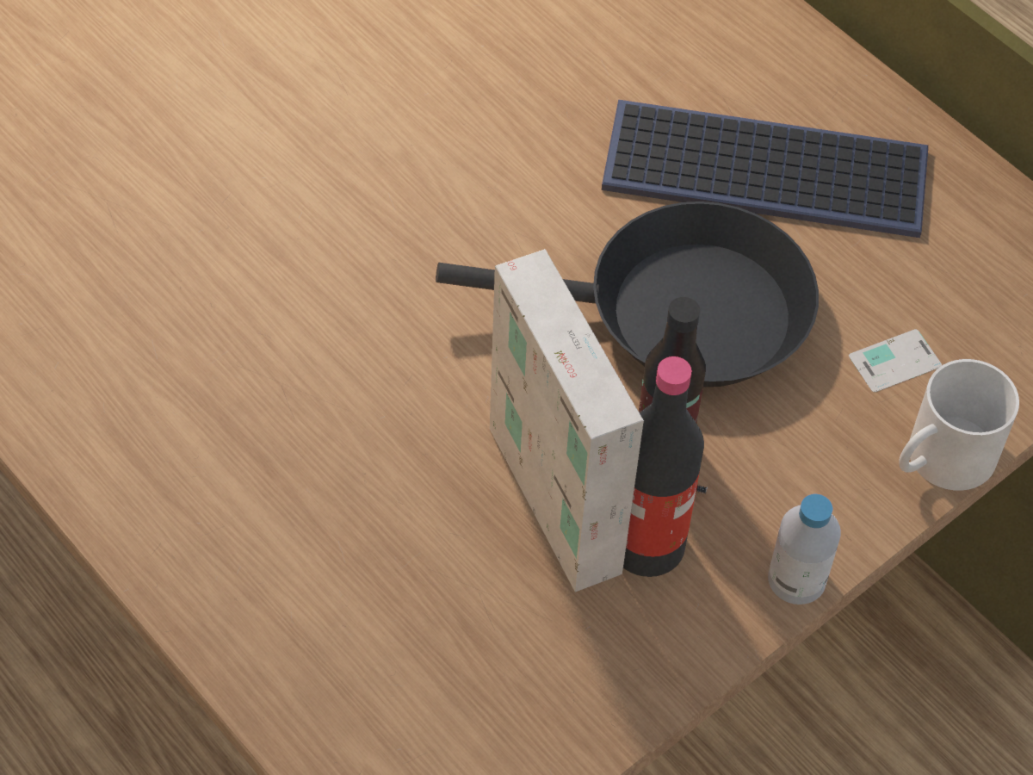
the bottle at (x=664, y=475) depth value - 6.4 ft
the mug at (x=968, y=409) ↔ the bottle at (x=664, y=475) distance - 1.4 ft
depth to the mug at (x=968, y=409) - 7.2 ft
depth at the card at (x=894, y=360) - 7.4 ft
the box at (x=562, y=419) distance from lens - 6.3 ft
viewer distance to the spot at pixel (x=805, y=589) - 6.8 ft
